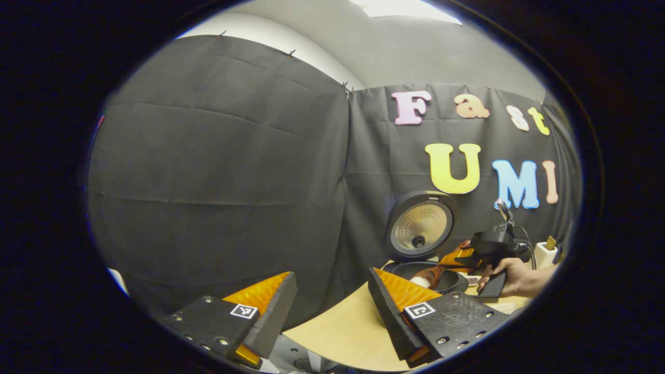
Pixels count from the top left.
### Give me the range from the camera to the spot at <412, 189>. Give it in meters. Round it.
0.90m

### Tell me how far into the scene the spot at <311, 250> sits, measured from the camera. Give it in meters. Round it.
0.89m

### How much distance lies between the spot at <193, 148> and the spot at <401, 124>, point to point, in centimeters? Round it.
122cm

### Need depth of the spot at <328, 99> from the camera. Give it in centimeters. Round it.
112cm

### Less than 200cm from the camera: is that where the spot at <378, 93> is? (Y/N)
Y

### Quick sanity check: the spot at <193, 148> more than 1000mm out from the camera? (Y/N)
N

